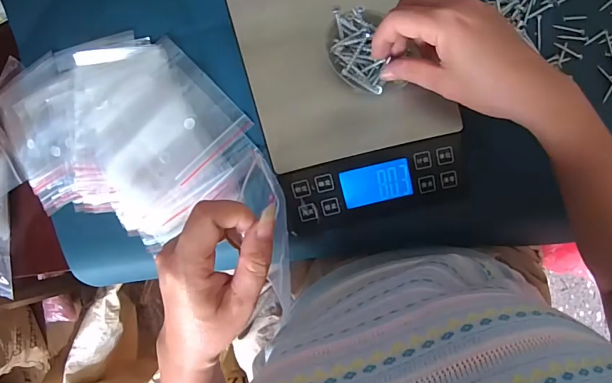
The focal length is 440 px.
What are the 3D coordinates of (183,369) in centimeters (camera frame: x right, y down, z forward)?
(-8.5, 12.1, 27.5)

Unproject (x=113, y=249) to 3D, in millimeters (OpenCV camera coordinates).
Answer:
(-191, 54, 404)

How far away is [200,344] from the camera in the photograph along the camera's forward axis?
261 millimetres

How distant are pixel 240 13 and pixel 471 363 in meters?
0.301

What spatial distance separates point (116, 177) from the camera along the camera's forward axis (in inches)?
15.19

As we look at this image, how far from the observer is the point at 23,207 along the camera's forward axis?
42.2 centimetres

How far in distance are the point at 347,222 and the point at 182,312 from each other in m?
0.183

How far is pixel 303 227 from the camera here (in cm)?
38.7

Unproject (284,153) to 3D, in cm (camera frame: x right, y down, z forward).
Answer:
(-1.7, -3.1, 35.4)

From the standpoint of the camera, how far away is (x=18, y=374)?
3.182 feet

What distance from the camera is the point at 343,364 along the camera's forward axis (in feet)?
0.740

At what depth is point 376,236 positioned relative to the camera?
0.395 metres

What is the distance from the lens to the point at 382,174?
1.214 ft

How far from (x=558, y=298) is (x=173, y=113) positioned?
3.014ft

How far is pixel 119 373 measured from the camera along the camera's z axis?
2.002 ft
